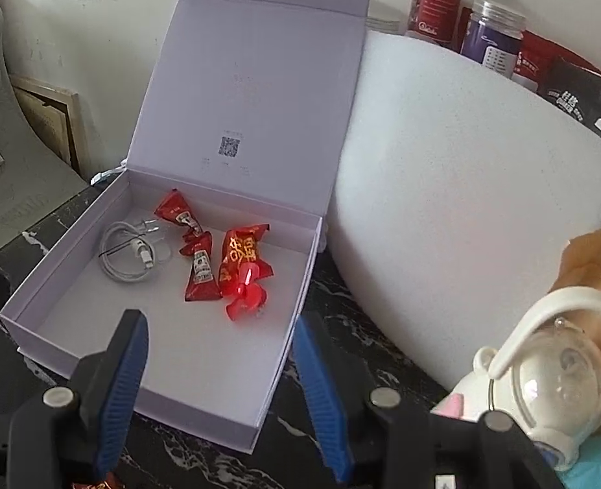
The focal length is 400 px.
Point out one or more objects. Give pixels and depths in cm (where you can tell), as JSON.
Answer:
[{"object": "coiled white cable", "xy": [128, 258]}, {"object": "red candy bag", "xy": [240, 253], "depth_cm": 37.9}, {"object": "small red fan toy", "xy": [245, 296], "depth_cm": 35.0}, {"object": "white foam sheet", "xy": [468, 209], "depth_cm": 29.2}, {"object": "white box", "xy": [203, 422], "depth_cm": 25.4}]

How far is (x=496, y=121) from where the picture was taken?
266 mm

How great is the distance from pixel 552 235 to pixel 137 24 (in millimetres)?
740

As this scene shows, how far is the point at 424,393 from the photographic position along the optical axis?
13.25 inches

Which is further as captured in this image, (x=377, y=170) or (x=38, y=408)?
(x=377, y=170)

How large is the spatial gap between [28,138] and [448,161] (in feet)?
3.213

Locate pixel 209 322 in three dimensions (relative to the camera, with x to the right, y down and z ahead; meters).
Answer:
(-0.081, 0.071, 0.350)

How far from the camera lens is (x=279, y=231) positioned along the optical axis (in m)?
0.415

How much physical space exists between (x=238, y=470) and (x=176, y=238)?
9.79 inches

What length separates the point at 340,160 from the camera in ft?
1.271

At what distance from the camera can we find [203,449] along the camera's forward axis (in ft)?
0.886

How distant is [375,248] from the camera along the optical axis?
361 mm

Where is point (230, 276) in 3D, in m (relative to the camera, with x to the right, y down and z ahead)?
(-0.066, 0.031, 0.375)

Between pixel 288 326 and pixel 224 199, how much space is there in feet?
0.475

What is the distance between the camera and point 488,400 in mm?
209

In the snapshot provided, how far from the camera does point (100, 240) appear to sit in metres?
0.368

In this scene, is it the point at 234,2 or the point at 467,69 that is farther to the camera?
the point at 234,2
